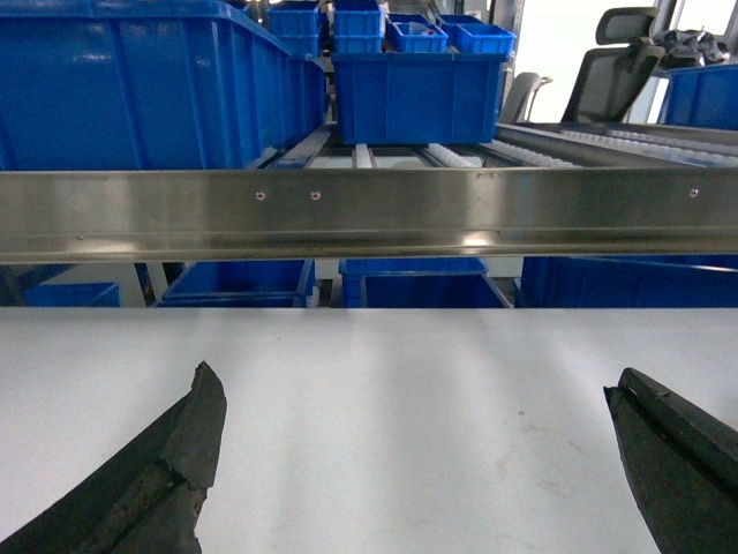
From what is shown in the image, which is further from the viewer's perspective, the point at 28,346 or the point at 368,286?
the point at 368,286

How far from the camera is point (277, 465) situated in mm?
387

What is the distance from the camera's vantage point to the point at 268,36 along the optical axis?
622mm

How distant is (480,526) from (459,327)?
25.7cm

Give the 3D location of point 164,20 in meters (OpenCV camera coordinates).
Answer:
(-0.193, -0.242, 0.419)

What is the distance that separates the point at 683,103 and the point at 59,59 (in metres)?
1.469

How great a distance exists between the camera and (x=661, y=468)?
3.21 inches

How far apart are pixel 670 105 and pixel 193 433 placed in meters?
1.623

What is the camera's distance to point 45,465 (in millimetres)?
390

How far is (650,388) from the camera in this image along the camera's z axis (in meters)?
0.090

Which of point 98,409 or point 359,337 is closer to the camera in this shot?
point 98,409

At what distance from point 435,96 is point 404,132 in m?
0.092

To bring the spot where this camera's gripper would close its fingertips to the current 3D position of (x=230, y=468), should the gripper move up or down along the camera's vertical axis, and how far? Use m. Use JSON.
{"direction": "down", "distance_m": 0.126}

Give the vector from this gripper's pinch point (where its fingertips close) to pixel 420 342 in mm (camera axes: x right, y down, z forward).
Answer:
(39, 40, 438)

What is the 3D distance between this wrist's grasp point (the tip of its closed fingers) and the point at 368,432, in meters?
0.339

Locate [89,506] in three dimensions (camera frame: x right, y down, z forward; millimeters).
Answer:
(-44, 33, 71)

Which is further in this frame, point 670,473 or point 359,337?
point 359,337

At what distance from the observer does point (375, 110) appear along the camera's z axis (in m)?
0.938

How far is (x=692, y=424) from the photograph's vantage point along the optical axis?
8.3cm

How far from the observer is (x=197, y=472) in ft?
0.298

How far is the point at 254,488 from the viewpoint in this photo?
0.368 m

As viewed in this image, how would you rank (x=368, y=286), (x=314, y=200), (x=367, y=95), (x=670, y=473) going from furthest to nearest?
(x=368, y=286) > (x=367, y=95) > (x=314, y=200) > (x=670, y=473)

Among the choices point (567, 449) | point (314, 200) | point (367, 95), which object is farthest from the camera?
point (367, 95)

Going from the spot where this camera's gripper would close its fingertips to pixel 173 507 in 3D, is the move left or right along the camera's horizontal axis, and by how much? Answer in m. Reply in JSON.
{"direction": "left", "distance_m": 0.046}

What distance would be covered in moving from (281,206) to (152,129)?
0.146m

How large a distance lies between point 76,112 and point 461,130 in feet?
2.349

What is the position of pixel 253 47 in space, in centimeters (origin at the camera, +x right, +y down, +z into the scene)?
(-14.6, -28.0, 54.2)
